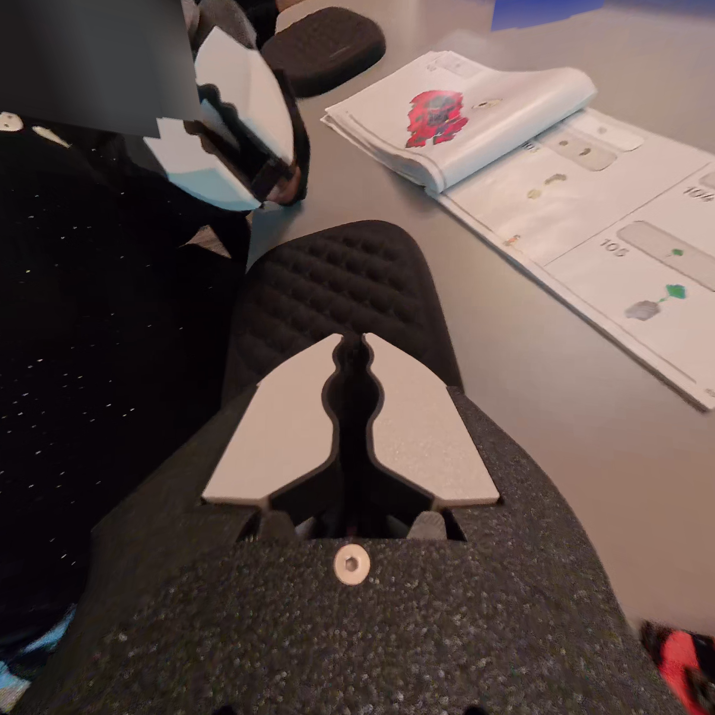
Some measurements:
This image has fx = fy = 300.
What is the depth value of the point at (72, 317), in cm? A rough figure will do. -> 19 centimeters
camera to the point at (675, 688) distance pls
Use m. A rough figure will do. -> 0.09 meters
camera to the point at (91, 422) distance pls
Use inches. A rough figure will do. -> 8 inches
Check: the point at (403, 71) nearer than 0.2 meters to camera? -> no
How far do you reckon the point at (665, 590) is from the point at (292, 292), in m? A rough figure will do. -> 0.20 meters
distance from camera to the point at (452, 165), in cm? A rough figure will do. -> 20 centimeters
